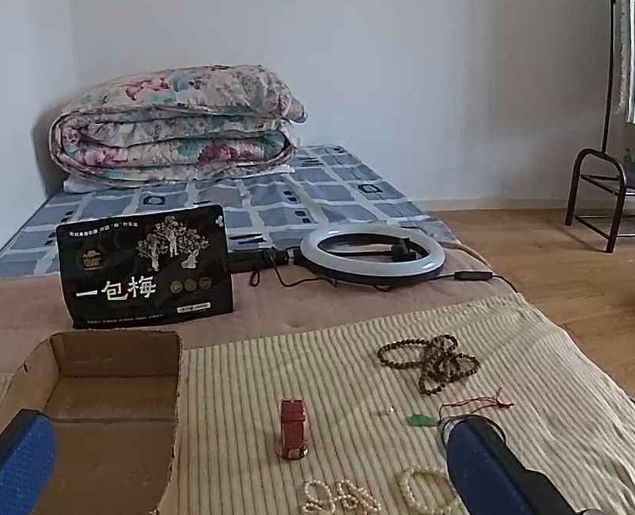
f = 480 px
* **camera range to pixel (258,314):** 66.9 centimetres
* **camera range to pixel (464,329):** 63.0 centimetres
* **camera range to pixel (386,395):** 50.9 centimetres
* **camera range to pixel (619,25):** 157.7 centimetres
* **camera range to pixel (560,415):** 48.0 centimetres
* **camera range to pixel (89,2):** 145.6 centimetres
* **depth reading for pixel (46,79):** 125.0 centimetres
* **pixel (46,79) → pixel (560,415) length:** 154.4 centimetres
